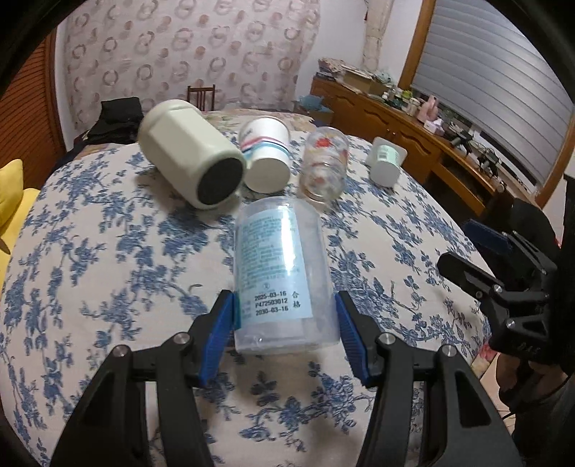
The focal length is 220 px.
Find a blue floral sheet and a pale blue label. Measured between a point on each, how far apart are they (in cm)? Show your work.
Blue floral sheet: at (114, 261), depth ≈ 15.2 cm
Pale blue label: at (272, 289), depth ≈ 9.1 cm
Difference in the image plane ≈ 14.7 cm
Depth difference = 15.2 − 9.1 = 6.1 cm
Distance = √(difference in the image plane² + depth difference²) = √(14.7² + 6.1²) = 15.9 cm
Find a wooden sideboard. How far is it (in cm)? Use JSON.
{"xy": [358, 115], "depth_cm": 146.6}
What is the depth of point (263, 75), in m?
1.598
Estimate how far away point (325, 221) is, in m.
0.236
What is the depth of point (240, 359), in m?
0.130
